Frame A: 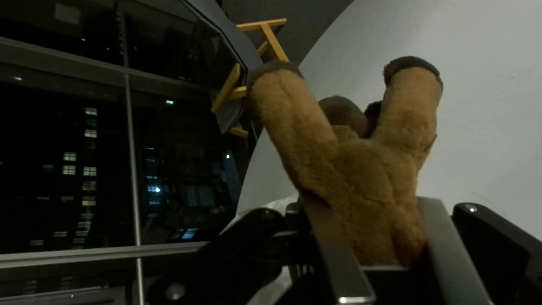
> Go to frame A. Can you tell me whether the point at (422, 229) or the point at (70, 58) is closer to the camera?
the point at (422, 229)
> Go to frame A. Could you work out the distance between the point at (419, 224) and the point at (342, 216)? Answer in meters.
0.025 m
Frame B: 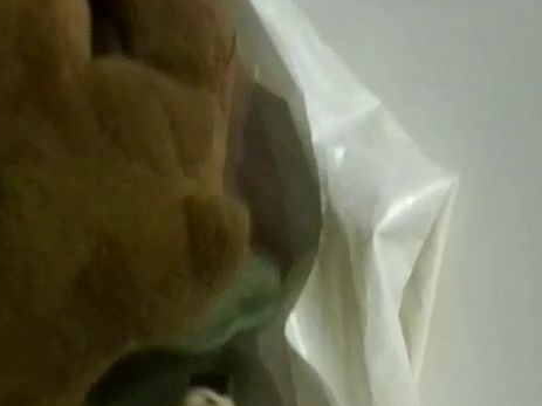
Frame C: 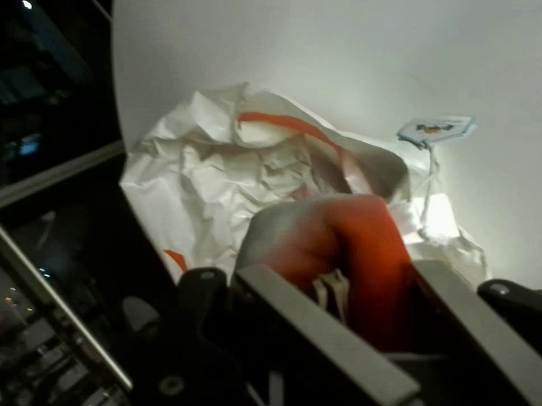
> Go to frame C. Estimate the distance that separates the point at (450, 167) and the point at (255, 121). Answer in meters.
0.187 m
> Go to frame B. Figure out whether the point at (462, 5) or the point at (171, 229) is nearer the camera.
the point at (171, 229)
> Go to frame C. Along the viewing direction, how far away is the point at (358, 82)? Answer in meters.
0.369 m
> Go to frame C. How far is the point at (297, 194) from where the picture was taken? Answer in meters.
0.434 m
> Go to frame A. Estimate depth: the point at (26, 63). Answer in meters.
2.039 m
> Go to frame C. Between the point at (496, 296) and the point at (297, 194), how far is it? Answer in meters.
0.322 m
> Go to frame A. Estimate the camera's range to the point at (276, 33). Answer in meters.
2.281 m
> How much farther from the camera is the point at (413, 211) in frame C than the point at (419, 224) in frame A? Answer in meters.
0.246 m
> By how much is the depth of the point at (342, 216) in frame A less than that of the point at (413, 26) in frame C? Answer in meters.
0.215 m
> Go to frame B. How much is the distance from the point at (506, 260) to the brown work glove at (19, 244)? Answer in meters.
0.133 m
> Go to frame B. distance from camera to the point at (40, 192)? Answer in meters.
0.175 m
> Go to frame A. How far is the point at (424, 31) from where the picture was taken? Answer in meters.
0.338 m
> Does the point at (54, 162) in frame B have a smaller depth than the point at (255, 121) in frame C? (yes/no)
yes
